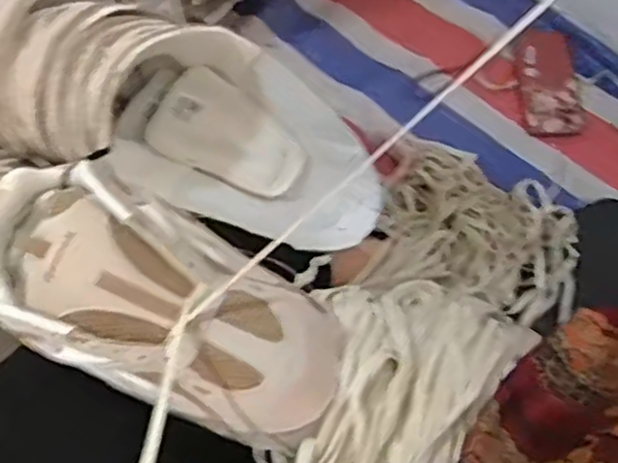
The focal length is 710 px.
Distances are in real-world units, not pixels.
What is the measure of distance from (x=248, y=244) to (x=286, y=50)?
47.3cm

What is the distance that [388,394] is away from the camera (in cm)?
43.6

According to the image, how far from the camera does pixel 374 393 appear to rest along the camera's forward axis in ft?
1.429

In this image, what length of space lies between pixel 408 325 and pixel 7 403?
10.67 inches

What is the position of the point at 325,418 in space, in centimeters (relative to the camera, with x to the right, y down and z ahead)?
(1.0, 11.4, 43.9)

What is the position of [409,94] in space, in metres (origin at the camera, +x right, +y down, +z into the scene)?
(0.131, -0.179, 0.916)

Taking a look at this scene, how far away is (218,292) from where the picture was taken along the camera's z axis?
0.444 m

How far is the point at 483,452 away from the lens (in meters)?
0.423

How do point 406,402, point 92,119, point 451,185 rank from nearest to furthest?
point 406,402
point 92,119
point 451,185

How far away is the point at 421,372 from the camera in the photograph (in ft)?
1.468

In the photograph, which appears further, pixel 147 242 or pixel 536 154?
pixel 536 154

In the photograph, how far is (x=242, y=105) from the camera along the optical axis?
60.8 centimetres

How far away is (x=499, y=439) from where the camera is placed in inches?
16.78

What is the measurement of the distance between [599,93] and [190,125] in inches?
22.90

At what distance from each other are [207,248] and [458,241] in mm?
370

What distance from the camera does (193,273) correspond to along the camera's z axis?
0.455 meters

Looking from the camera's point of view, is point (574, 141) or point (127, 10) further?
point (574, 141)

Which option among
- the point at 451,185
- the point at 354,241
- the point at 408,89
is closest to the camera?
the point at 354,241

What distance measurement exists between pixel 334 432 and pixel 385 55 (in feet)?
2.080

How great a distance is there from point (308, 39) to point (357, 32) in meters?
0.067

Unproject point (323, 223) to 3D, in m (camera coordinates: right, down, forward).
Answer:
(0.012, -0.007, 0.623)

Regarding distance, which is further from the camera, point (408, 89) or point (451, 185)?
point (408, 89)

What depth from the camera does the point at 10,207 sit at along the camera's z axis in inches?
18.86
